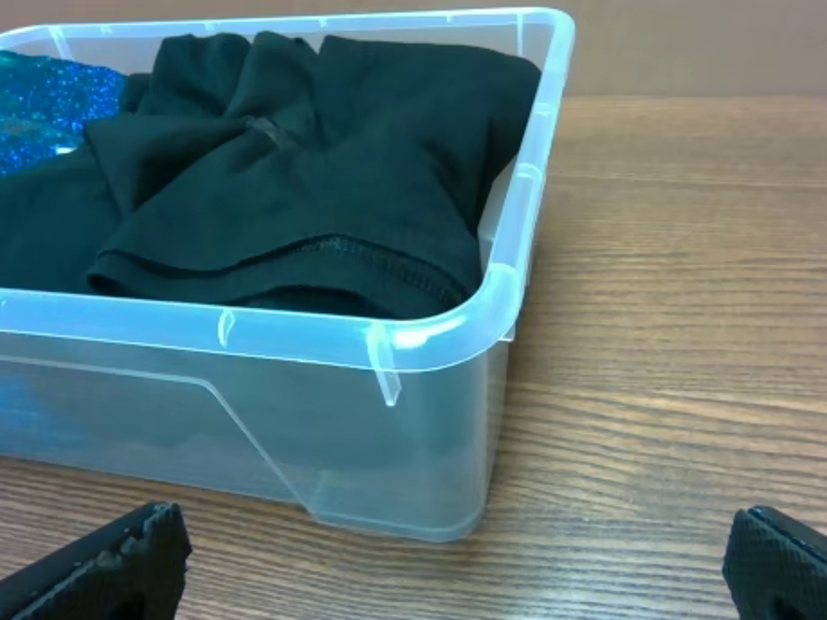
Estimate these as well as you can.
- vertical error from the tool axis to the container located at [424, 343], wrist view: Up: 0.8 centimetres
- camera-to-black clothing located at [299, 163] distance: 20.3 centimetres
- wrist-cam vertical offset from the gripper's centerline to the black clothing located at [299, 163]: Up: 3.7 centimetres
